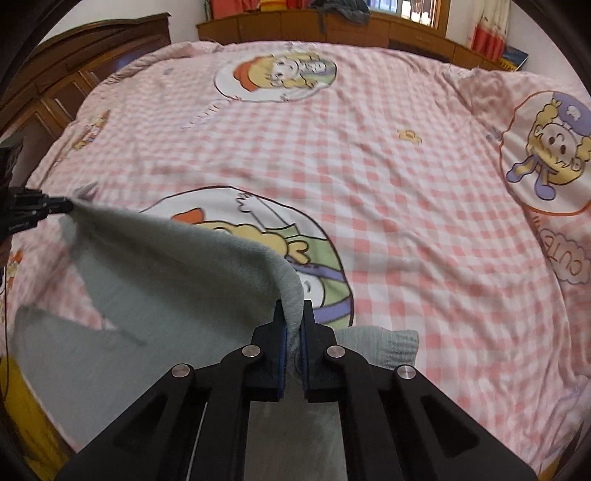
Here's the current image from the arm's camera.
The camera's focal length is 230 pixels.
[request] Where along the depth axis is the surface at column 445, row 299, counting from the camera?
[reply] about 0.204 m
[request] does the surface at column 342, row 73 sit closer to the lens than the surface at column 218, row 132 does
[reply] no
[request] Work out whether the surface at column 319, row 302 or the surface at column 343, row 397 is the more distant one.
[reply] the surface at column 319, row 302
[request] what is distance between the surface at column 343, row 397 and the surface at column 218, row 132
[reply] about 0.461 m
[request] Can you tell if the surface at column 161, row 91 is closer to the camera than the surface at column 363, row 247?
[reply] no
